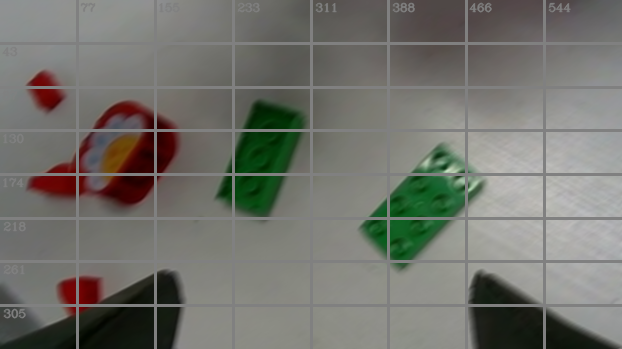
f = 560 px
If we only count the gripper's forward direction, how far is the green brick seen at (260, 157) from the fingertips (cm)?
16.0 centimetres
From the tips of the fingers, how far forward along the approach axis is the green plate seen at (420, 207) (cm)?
11.4 centimetres
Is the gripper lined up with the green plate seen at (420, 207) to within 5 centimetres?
No
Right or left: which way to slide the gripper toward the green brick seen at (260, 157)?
Left
